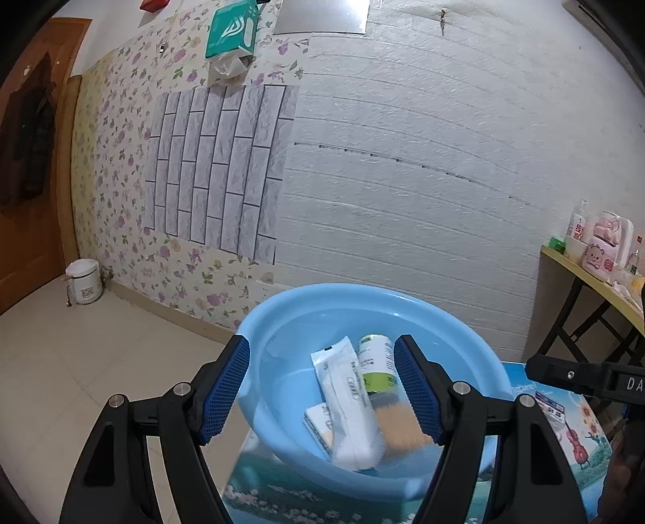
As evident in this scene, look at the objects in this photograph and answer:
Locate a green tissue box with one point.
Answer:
(231, 28)

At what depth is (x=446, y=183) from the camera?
618 mm

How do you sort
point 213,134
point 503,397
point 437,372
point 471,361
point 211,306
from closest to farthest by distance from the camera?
point 437,372 < point 503,397 < point 471,361 < point 213,134 < point 211,306

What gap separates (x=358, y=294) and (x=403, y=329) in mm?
76

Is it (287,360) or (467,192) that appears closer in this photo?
(287,360)

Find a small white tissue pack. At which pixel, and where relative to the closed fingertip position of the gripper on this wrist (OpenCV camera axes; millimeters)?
(318,423), offset (-3, 101, 66)

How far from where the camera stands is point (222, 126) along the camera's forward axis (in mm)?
678

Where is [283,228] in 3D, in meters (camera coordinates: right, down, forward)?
(-0.123, -0.145, 0.777)

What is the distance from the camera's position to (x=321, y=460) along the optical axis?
10.3 cm

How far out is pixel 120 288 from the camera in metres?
1.096

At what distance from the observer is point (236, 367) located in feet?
0.312

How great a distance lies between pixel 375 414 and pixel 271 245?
69.5 cm

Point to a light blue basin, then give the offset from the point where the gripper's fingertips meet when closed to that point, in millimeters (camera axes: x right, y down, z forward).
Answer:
(451,330), offset (154, 33, 131)

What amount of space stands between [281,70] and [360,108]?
0.937 feet

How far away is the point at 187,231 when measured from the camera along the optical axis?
862 millimetres

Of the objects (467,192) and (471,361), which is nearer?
(471,361)

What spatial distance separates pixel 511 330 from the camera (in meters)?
0.731

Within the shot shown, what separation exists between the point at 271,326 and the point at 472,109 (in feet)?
2.531

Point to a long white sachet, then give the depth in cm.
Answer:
(346, 407), 18.8 cm

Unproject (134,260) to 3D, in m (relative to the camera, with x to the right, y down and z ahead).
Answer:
(-0.952, -0.069, 0.997)

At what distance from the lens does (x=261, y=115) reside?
64.5cm
